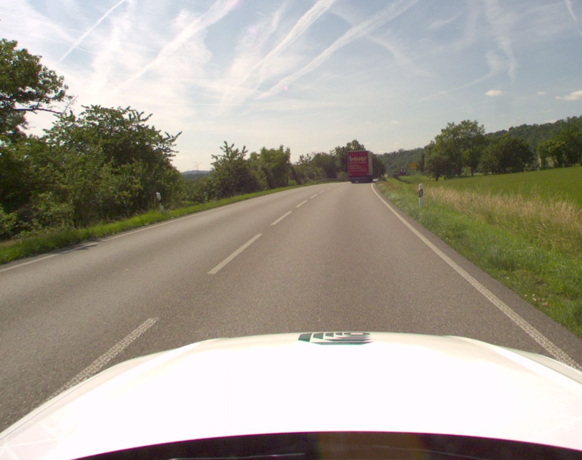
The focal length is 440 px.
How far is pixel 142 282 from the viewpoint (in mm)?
6500

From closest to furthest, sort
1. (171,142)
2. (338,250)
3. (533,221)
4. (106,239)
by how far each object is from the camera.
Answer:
(338,250)
(533,221)
(106,239)
(171,142)

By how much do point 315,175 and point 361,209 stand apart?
199ft

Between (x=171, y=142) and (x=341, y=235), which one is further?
(x=171, y=142)

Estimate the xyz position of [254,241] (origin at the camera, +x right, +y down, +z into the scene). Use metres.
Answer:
(-0.75, 0.22, 9.60)

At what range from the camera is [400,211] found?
50.0ft

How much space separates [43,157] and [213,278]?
92.4 feet

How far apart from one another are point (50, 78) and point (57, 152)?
2228cm

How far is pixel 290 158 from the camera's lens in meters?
56.8

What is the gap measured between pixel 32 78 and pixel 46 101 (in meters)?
0.69

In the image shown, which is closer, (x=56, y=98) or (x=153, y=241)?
(x=153, y=241)

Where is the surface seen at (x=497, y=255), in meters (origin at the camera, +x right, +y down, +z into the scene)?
(3.27, 0.40, 6.74)

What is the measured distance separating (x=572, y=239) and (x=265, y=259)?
6.00 meters

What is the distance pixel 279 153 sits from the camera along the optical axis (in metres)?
54.1

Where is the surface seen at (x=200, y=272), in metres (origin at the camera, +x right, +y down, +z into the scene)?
(-1.33, 0.60, 6.94)

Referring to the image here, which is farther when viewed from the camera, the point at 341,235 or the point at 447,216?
the point at 447,216

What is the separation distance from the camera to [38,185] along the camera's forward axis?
52.9ft

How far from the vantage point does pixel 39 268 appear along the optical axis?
25.8 feet

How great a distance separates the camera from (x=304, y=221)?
13.2m

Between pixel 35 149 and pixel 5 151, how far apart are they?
16893mm

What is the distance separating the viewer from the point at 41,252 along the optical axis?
9510 millimetres

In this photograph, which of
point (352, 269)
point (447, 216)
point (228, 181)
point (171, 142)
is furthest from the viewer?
point (228, 181)

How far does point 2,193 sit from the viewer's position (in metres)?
15.1
